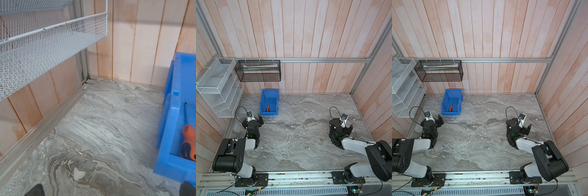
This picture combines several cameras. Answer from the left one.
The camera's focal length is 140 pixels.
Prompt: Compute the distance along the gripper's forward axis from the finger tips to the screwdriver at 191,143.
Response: Approx. 11.4 cm.

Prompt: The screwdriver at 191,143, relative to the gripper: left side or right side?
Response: Right.

